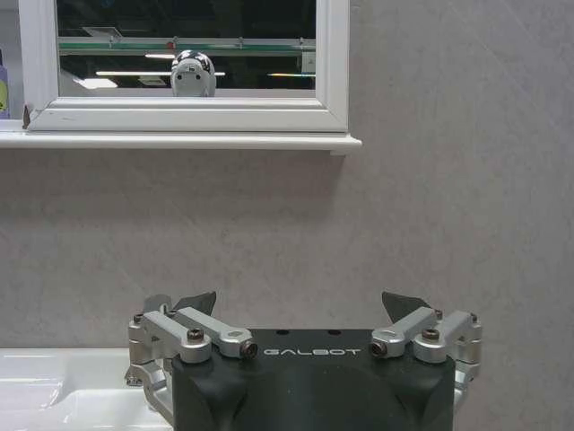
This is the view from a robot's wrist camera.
Question: Please report the distance between the lens and the point at (x=553, y=250).
Answer: approximately 652 mm

Question: From this vantage point, how far off is the point at (x=329, y=57)?
Answer: approximately 504 mm

Question: How far away does the point at (x=337, y=276) sit from the point where this was shot?
Answer: approximately 651 mm

Question: Is the point at (x=103, y=76) or is the point at (x=97, y=294) the farther one from the camera?
Answer: the point at (x=97, y=294)

Question: How far is the point at (x=337, y=276) away from the point at (x=97, y=294)?
Answer: approximately 449 mm

Question: What depth would a depth sensor at the camera report for the point at (x=435, y=232)?
Answer: approximately 647 mm

Question: I want to know how far the point at (x=78, y=159) is from the camera.
Answer: approximately 625 mm

